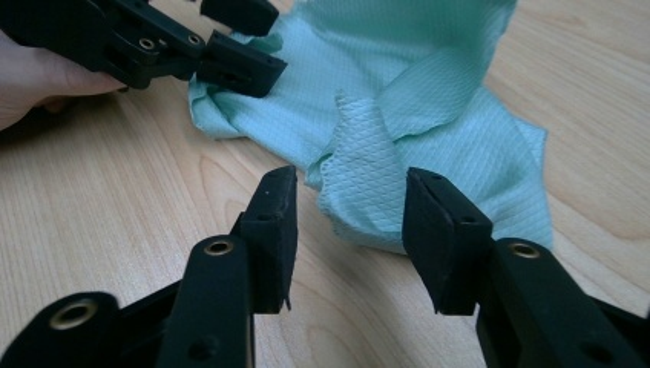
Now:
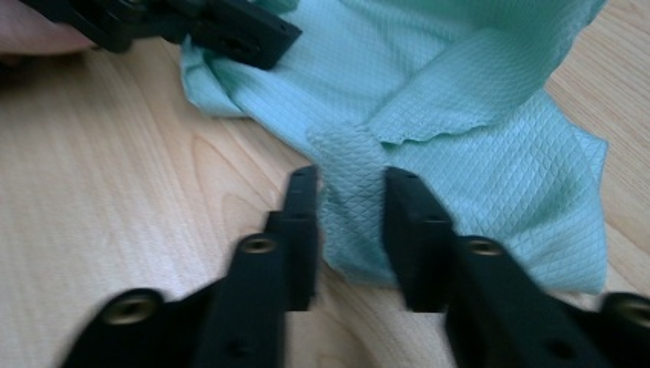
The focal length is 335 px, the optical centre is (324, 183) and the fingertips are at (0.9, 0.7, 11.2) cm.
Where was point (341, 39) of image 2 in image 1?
[321, 68]
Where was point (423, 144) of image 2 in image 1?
[392, 146]
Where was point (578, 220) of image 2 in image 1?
[520, 192]
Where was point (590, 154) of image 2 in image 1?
[532, 141]
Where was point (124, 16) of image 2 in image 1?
[144, 60]
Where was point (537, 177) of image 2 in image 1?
[488, 164]
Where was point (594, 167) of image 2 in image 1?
[535, 152]
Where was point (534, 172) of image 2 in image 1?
[485, 161]
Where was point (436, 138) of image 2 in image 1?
[402, 140]
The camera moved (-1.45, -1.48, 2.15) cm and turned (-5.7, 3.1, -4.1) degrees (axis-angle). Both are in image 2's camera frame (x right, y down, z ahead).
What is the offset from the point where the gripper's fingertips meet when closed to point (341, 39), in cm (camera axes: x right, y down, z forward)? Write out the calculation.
Same point in image 1: (321, 68)
Lens distortion: small
Without the rotation = (321, 68) rotated by (5.7, -3.1, 4.1) degrees = (312, 29)
Shift in x = 312 - 341 = -29 px
Pixels from centre = 312 - 324 = -12 px
Depth = (focal length * move right - pixels from centre * move ahead) / shift = (335 * (-1.45) - (-12) * 2.15) / (-29) = (-485.75 - (-25.8)) / (-29) = -459.95 / (-29) = 15.9 cm
Right of the camera = (x - centre x) * depth / focal length = (341 - 324) * 15.9 / 335 = 0.8 cm
Down from the camera = (y - centre y) * depth / focal length = (39 - 183) * 15.9 / 335 = -6.8 cm
From the fingertips = (right, down, depth) - fingertips = (0.8, -6.8, 15.9) - (0.9, 0.7, 11.2) = (-0.1, -7.5, 4.7) cm
Between the fingers? no
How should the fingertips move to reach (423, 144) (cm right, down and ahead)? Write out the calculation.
Same point in image 1: (392, 146)
Lens distortion: small
Without the rotation = (392, 146) rotated by (5.7, -3.1, 4.1) degrees = (378, 117)
Shift in x = 378 - 423 = -45 px
Pixels from centre = 378 - 324 = 54 px
Depth = (focal length * move right - pixels from centre * move ahead) / shift = (335 * (-1.45) - 54 * 2.15) / (-45) = (-485.75 - 116.1) / (-45) = -601.85 / (-45) = 13.4 cm
Right of the camera = (x - centre x) * depth / focal length = (423 - 324) * 13.4 / 335 = 4.0 cm
Down from the camera = (y - centre y) * depth / focal length = (144 - 183) * 13.4 / 335 = -1.6 cm
From the fingertips = (right, down, depth) - fingertips = (4.0, -1.6, 13.4) - (0.9, 0.7, 11.2) = (3.1, -2.3, 2.2) cm
Between the fingers? no
